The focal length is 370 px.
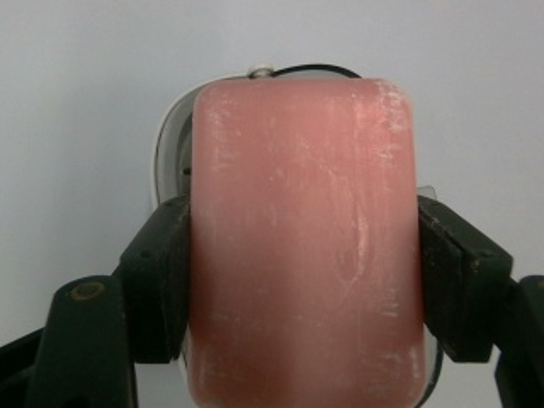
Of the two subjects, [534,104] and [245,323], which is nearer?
[245,323]

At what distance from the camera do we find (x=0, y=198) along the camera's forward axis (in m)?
0.166

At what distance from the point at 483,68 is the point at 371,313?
18.1 centimetres

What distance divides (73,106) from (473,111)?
0.199 meters

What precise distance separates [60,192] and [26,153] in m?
0.025

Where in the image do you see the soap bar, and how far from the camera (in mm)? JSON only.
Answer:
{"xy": [305, 247], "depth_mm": 71}

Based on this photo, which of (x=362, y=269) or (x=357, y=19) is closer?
(x=362, y=269)

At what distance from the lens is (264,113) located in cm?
7.6

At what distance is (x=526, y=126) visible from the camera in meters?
0.191

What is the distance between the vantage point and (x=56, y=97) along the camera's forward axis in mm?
175

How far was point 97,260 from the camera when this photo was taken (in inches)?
6.48

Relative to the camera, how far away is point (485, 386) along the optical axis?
168mm

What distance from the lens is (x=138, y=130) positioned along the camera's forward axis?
17.5cm

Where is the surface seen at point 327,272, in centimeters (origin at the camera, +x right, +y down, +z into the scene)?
(1.1, 1.3, 7.0)

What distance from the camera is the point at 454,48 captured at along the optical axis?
0.195 m

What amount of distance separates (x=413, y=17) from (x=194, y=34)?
0.116m

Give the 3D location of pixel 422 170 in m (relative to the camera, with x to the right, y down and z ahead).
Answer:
(0.074, -0.016, 0.183)
